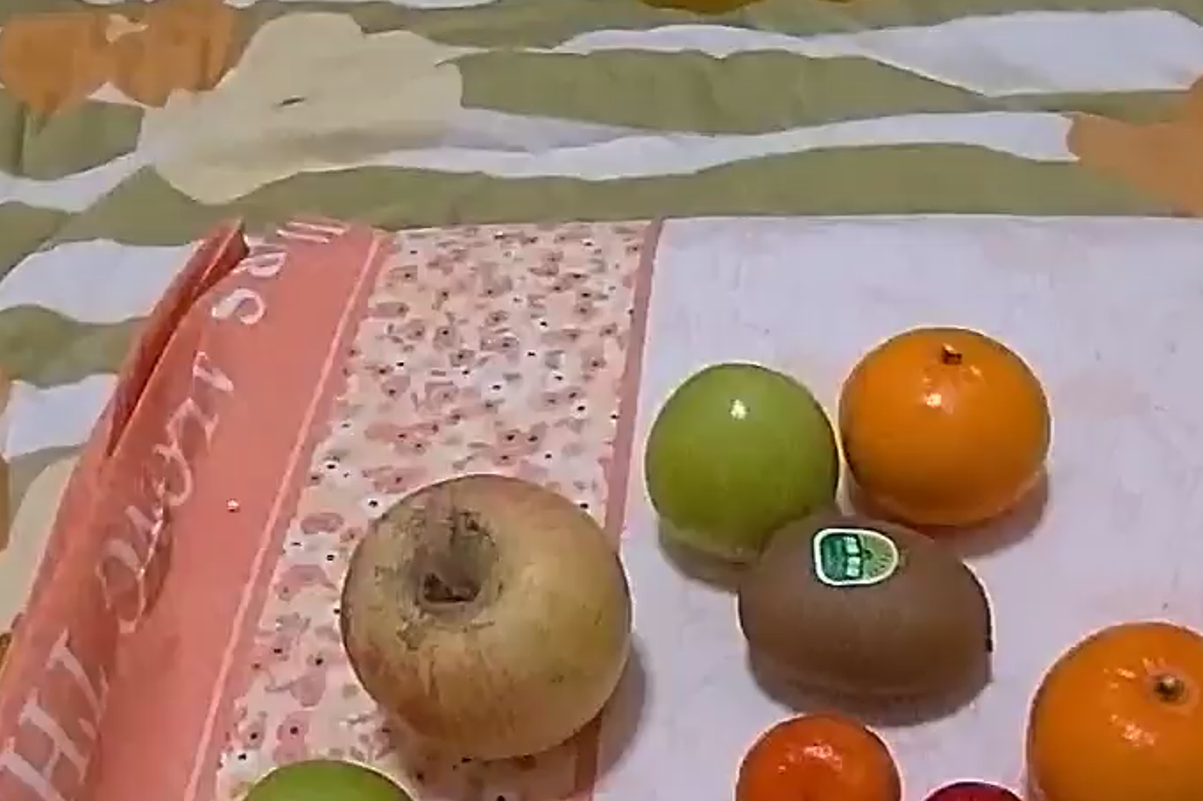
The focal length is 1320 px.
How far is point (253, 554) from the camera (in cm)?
39.5
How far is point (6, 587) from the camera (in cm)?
65.0
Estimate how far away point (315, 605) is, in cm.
38.0
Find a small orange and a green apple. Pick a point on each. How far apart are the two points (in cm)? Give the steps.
Small orange: at (819, 789), depth ≈ 29.9 cm
Green apple: at (742, 446), depth ≈ 35.6 cm
Gap across the image ≈ 8.5 cm
Depth gap = 35.6 - 29.9 = 5.7 cm
Straight-line distance = √(gap across the image² + depth gap²) = √(8.5² + 5.7²) = 10.2 cm
